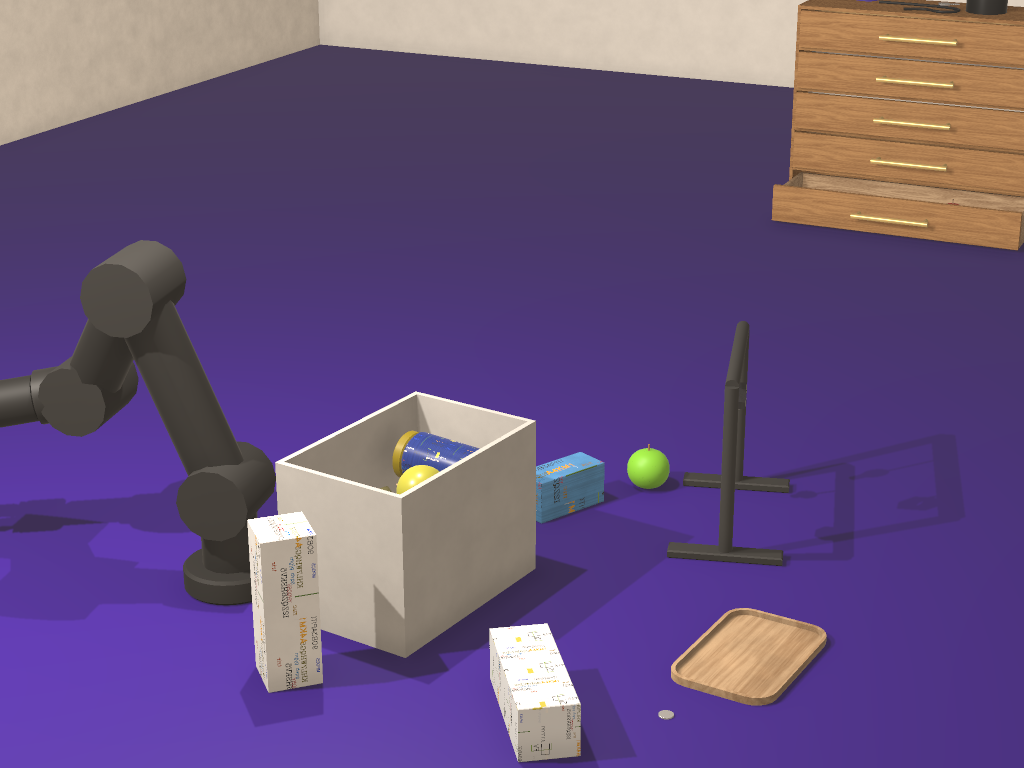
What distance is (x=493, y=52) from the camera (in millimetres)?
5963

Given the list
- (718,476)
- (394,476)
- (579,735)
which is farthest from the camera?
(718,476)

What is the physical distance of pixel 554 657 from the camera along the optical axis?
2.174 metres

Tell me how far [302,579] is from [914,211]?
221.3 cm

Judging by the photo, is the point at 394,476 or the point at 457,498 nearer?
the point at 457,498

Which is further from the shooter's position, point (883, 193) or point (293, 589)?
point (883, 193)

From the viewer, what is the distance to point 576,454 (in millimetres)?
2759

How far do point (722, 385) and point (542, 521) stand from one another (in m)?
0.647

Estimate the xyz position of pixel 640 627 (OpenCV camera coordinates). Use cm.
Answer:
(16.7, 31.5, 238.7)

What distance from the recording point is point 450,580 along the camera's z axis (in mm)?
2367

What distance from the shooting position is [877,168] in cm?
415.2

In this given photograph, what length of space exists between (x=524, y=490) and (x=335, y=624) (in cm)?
31.5

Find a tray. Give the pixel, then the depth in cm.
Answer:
(749, 656), 230.9 cm

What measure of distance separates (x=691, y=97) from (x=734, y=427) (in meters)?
3.076

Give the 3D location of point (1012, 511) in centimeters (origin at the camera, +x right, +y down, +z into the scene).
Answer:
(73.8, 18.8, 271.6)

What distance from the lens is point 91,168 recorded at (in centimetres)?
465.6

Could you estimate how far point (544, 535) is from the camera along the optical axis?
8.678 feet

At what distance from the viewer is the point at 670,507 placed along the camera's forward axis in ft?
8.968
